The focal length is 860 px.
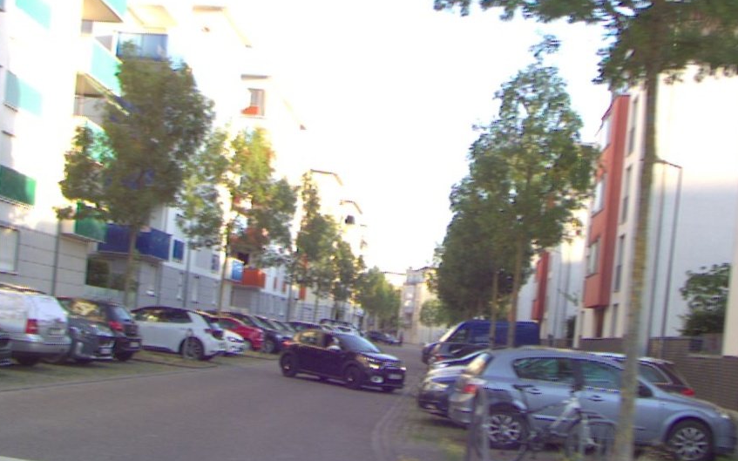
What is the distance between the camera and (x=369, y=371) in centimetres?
2269

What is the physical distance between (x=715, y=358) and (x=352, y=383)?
936 centimetres

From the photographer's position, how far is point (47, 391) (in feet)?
43.3

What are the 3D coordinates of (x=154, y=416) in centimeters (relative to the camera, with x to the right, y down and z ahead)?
(-308, 255, 1200)

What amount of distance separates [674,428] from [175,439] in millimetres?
7023

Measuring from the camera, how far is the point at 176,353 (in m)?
25.6

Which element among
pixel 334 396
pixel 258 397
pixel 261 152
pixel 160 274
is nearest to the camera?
pixel 258 397

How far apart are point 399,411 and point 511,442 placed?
7.93m

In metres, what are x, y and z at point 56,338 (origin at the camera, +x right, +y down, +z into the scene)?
(-5.98, 1.97, 16.09)

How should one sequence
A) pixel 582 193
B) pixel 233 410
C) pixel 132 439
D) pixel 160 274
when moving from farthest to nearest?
pixel 160 274, pixel 582 193, pixel 233 410, pixel 132 439

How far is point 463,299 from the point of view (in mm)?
57608

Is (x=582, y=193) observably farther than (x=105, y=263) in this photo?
No

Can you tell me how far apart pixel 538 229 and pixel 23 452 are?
19.0m

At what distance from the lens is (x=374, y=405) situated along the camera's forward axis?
1889 centimetres

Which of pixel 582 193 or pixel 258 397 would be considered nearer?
pixel 258 397

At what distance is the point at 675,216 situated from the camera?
34.2 metres

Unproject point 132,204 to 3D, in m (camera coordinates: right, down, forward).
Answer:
(-6.48, -0.65, 23.62)

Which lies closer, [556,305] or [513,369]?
[513,369]

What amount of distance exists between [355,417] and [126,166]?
1284 centimetres

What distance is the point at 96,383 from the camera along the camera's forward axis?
15548mm

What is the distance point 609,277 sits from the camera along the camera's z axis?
3719 centimetres

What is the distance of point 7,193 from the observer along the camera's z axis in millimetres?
27128

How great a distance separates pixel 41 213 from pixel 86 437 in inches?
862
